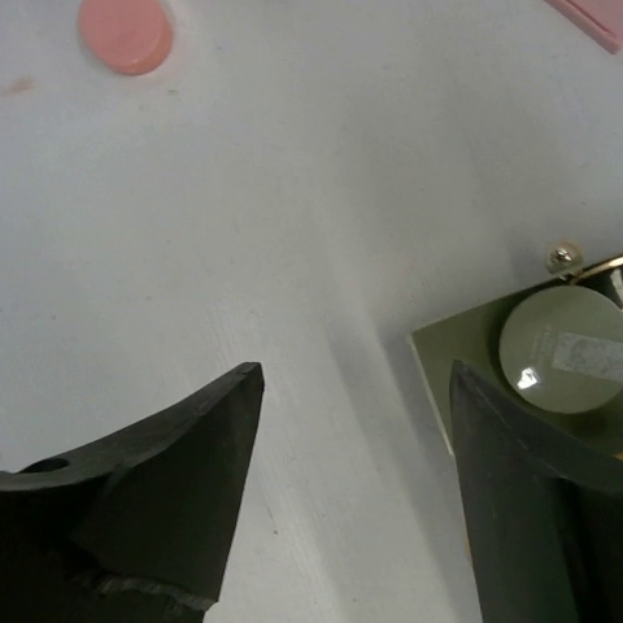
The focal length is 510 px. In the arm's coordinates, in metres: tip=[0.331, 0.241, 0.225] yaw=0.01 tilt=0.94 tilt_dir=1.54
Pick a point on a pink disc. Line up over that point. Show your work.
Pink disc: at (130, 35)
Where the gripper would land: (351, 359)
Error right in the image ≈ -0.151 m
Error up in the image ≈ 0.214 m
Image right, in the arm's axes = (cos(yaw), sin(yaw)) = (cos(0.01), sin(0.01)) = (1.000, 0.010)
Image up, in the arm's axes = (-sin(yaw), cos(yaw)) = (-0.010, 1.000)
Move = error right × image right + error up × image up = -0.151 × (1.000, 0.010) + 0.214 × (-0.010, 1.000) = (-0.153, 0.212) m
New position = tip + move = (0.331, 0.241) + (-0.153, 0.212) = (0.178, 0.453) m
Distance to move = √((-0.153)² + 0.212²) = 0.261 m
Lined up before moving (within 0.02 m)? 0.261 ≥ 0.02, so no
